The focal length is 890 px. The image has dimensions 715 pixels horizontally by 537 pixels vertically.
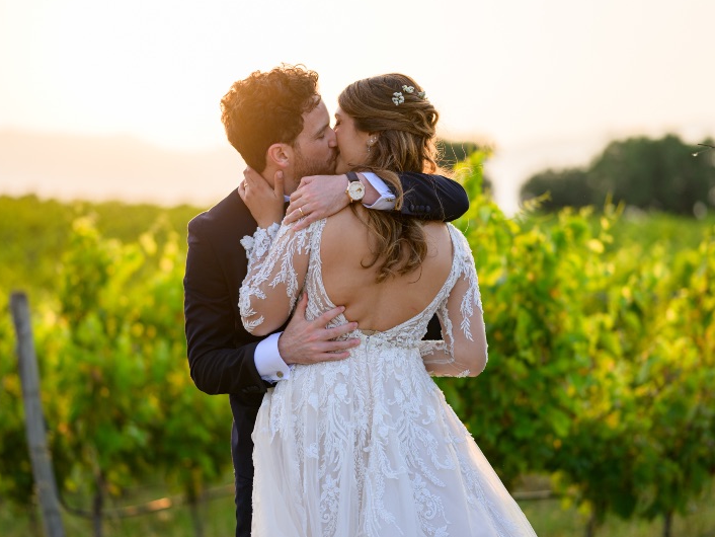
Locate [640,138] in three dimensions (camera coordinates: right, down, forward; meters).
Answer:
(17.43, -8.01, 54.63)

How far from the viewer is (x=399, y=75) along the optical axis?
253 centimetres

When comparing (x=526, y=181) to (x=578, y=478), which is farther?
(x=526, y=181)

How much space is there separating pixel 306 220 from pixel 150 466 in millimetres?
5081

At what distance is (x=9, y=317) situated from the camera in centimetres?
708

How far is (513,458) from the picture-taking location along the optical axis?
16.1 ft

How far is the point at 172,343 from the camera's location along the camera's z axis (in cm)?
673

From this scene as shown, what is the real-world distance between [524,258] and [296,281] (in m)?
2.50

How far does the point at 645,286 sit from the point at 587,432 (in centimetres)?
118

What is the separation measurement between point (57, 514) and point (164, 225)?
2.11 metres

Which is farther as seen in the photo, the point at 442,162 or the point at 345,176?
the point at 442,162

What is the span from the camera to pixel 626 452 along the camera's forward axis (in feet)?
17.5

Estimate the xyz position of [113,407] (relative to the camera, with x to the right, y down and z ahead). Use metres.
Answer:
(-1.73, 0.99, 6.29)

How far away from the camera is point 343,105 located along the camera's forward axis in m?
2.51

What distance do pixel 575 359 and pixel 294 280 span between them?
9.31ft

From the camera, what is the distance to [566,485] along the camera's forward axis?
5.48m

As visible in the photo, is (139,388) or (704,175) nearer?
(139,388)

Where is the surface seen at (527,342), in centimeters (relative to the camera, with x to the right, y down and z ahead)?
(88, 39, 459)

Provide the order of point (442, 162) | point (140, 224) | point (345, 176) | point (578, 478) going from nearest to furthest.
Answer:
point (345, 176) → point (442, 162) → point (578, 478) → point (140, 224)

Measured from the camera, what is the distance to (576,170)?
5758 centimetres

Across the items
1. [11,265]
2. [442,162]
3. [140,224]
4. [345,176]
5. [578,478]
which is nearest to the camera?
[345,176]

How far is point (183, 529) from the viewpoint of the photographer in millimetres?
7702

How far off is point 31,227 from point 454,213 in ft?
63.1
